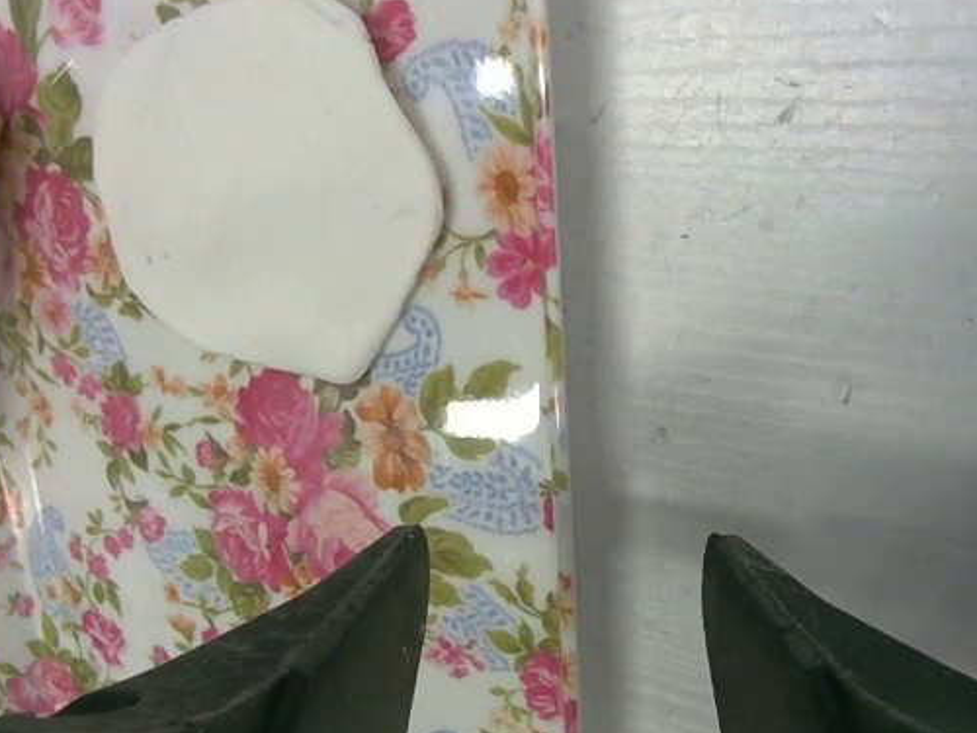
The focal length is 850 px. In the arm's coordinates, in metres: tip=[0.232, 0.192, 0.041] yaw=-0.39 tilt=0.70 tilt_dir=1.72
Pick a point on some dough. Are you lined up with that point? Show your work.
Dough: pixel (260, 161)
Going straight down, the gripper lands at: (634, 482)
Gap right in the picture ≈ -0.089 m
Gap up in the picture ≈ 0.066 m
Picture right, in the arm's axes = (cos(yaw), sin(yaw)) = (cos(-0.39), sin(-0.39)) = (0.925, -0.380)
Picture up, in the arm's axes = (-sin(yaw), cos(yaw)) = (0.380, 0.925)
Move = gap right * picture right + gap up * picture up = -0.089 * (0.925, -0.380) + 0.066 * (0.380, 0.925) = (-0.057, 0.095) m
New position = tip + move = (0.232, 0.192) + (-0.057, 0.095) = (0.175, 0.287) m
Distance to move = sqrt((-0.057)^2 + 0.095^2) = 0.111 m
Lined up (within 0.02 m)? 0.111 >= 0.02, so no
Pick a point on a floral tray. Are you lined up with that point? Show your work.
Floral tray: pixel (163, 477)
Going straight down, the gripper lands at: (634, 482)
Gap right in the picture ≈ -0.138 m
Gap up in the picture ≈ -0.017 m
Picture right, in the arm's axes = (cos(yaw), sin(yaw)) = (cos(-0.39), sin(-0.39)) = (0.925, -0.380)
Picture up, in the arm's axes = (-sin(yaw), cos(yaw)) = (0.380, 0.925)
Move = gap right * picture right + gap up * picture up = -0.138 * (0.925, -0.380) + (-0.017) * (0.380, 0.925) = (-0.134, 0.037) m
New position = tip + move = (0.232, 0.192) + (-0.134, 0.037) = (0.098, 0.229) m
Distance to move = sqrt((-0.134)^2 + 0.037^2) = 0.139 m
Lined up (within 0.02 m)? 0.139 >= 0.02, so no
